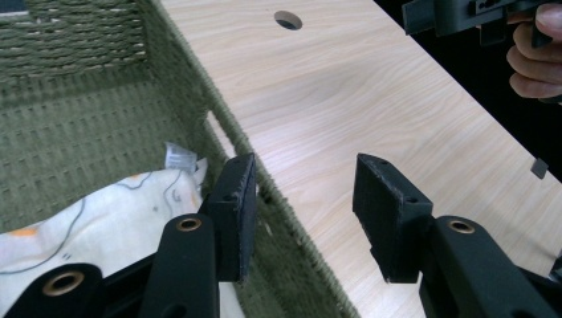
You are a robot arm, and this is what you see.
Q: What's the depth to the spot at <518, 301>?
A: 4.7cm
Q: What is the Euclidean distance between the spot at <518, 301> and the cloth @ <100, 204>?
A: 24.7cm
Q: Looking at this photo, what's the depth of the cloth @ <100, 204>?
A: 21.9cm
Q: Give the depth of the spot at <73, 175> relative to the camera.
A: 25.4cm
